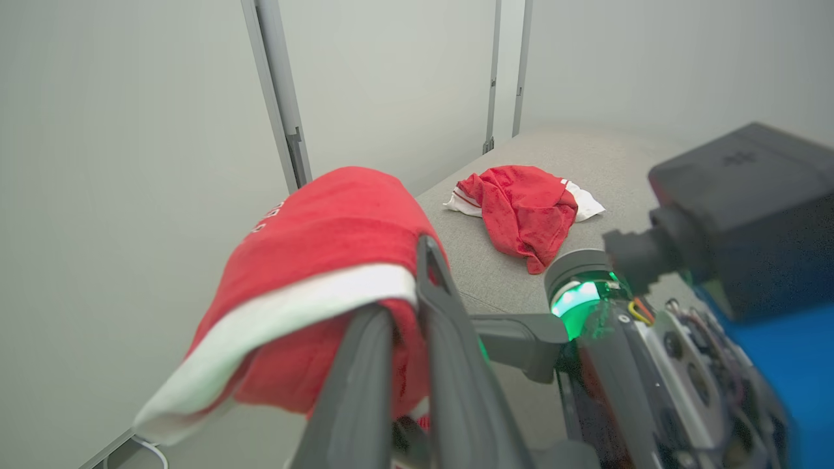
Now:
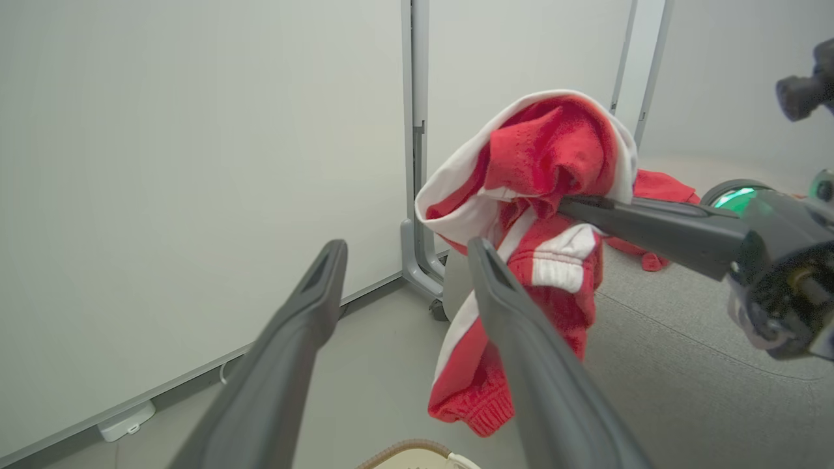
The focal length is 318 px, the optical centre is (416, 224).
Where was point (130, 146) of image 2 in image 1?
out of view
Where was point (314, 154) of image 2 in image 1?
[158, 190]
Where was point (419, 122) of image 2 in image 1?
[293, 130]
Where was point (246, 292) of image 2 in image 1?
[107, 374]
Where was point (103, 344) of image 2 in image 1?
out of view
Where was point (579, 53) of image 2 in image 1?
[454, 34]
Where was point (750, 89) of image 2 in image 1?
[606, 60]
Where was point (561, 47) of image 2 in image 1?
[435, 29]
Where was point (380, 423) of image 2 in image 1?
out of view
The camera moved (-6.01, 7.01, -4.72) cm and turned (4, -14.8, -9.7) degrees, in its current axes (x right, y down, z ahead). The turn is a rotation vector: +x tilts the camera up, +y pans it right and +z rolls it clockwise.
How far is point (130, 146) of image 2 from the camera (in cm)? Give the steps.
Match in image 1: out of view, so can't triangulate
Estimated depth ≈ 47.2 cm
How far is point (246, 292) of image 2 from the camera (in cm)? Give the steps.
Match in image 1: (107, 374)
Lens distortion: too large to triangulate
Estimated depth ≈ 66.6 cm
